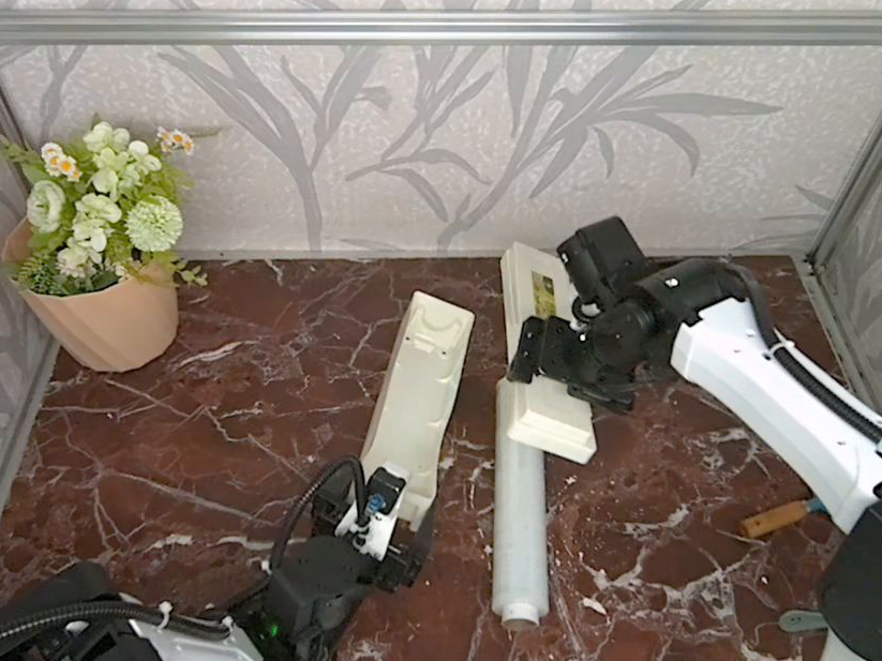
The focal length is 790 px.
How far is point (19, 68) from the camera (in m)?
1.015
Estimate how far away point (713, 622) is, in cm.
87.4
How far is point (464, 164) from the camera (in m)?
1.150
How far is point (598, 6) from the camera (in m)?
0.970
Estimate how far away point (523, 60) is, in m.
1.029
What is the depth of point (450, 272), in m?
1.221
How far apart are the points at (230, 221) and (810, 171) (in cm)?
87.7
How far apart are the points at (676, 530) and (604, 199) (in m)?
0.510
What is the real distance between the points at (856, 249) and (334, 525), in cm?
91.4
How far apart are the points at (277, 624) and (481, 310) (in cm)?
61.3
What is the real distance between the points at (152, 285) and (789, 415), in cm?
73.3
